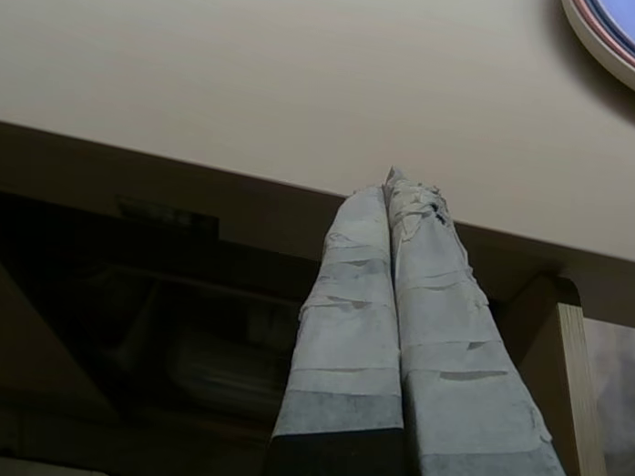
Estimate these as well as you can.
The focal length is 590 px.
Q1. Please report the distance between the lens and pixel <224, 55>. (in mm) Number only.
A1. 338

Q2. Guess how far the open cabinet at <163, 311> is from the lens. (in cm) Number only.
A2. 91.4

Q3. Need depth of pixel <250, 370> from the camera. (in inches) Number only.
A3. 34.9

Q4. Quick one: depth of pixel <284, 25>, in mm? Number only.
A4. 356

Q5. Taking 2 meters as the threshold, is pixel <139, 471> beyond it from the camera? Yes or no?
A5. no

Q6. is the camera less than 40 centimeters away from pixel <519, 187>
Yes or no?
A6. yes

